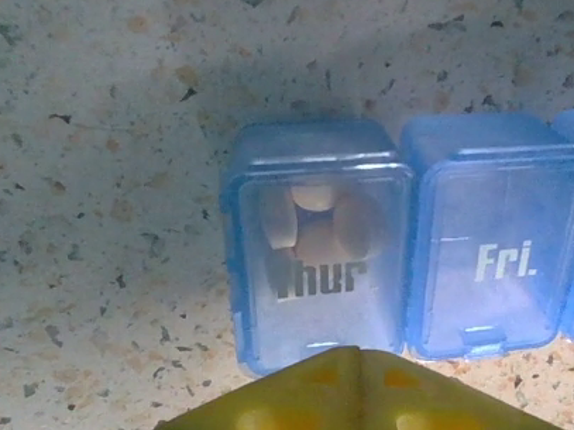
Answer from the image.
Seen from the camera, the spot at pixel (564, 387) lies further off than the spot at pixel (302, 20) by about 3.3 cm.
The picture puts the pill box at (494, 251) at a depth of 8.6 cm.
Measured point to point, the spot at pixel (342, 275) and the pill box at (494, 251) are 2.5 cm apart.
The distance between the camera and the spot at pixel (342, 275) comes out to 8.6 cm.
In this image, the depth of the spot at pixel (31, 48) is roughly 9.3 cm.
